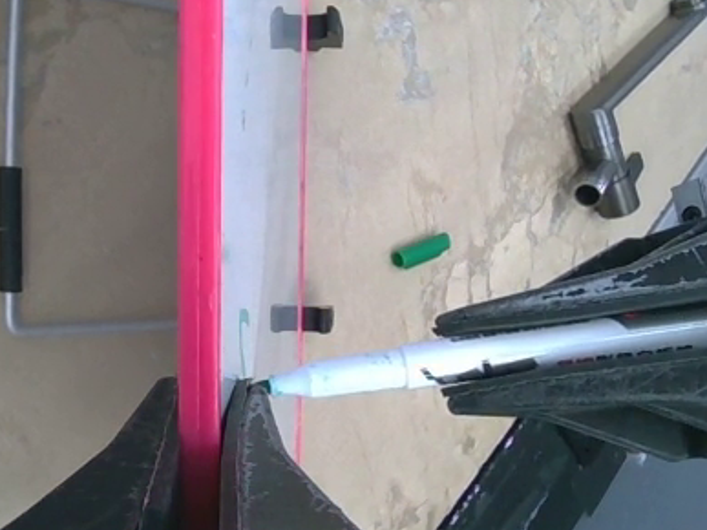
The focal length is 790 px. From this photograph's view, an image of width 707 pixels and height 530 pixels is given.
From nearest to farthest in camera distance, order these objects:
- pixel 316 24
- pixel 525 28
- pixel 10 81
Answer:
pixel 10 81 < pixel 316 24 < pixel 525 28

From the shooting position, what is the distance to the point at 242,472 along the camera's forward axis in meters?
0.10

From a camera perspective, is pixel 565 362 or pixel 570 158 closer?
pixel 565 362

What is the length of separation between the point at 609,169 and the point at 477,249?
131 millimetres

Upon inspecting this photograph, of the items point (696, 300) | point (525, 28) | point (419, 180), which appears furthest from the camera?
point (525, 28)

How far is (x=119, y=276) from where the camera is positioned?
357mm

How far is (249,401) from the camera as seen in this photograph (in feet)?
0.41

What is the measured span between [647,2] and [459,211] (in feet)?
0.91

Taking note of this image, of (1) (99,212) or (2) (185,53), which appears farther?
(1) (99,212)

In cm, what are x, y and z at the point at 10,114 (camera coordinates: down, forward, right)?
(-6.4, 31.5, -14.5)

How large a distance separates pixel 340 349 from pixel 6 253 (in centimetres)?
20.6

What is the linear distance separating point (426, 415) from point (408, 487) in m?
0.05

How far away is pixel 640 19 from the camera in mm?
652

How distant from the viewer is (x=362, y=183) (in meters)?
0.46

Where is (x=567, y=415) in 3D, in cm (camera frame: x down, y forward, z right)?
(3.5, 18.7, 4.8)

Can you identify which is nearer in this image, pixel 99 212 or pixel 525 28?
pixel 99 212

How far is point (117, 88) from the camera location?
0.35 metres

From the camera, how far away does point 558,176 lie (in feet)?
1.95

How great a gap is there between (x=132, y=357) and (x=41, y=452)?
6.0cm

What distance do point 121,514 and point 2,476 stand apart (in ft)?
0.93

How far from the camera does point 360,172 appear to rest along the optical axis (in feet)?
1.50

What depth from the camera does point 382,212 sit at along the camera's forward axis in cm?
47.3

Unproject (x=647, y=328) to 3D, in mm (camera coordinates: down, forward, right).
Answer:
(13, 170, 59)
